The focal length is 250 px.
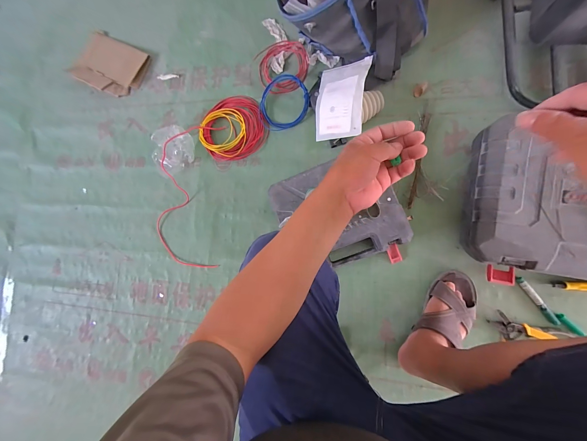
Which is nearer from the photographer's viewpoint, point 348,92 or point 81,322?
point 348,92

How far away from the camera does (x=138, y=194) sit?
0.80m

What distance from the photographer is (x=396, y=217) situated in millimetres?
591

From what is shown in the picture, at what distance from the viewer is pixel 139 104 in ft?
2.61

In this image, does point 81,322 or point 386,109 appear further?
point 81,322

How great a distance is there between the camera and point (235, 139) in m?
0.74

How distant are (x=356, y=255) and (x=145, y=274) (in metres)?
0.65

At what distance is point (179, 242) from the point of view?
761 mm

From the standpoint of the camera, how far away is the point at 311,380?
33.2 cm

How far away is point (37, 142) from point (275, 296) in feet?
3.34

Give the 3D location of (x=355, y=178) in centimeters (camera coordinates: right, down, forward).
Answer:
(7.4, -5.0, 29.9)

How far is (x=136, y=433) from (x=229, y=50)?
893 mm

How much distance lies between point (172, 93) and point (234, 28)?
272 millimetres

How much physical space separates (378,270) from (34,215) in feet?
3.80

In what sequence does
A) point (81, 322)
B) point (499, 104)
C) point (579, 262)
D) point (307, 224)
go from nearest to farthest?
point (307, 224) < point (579, 262) < point (499, 104) < point (81, 322)

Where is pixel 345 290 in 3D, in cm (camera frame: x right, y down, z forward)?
(14.0, 18.9, 67.7)

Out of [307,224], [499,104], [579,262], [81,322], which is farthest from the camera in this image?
[81,322]

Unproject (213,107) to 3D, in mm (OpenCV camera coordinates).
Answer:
(-238, -337, 746)

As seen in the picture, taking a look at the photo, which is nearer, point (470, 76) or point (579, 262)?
point (579, 262)

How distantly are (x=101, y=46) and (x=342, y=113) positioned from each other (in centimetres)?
79.8

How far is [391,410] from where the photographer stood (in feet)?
1.14

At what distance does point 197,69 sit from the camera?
2.564 feet

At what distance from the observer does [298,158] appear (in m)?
0.73
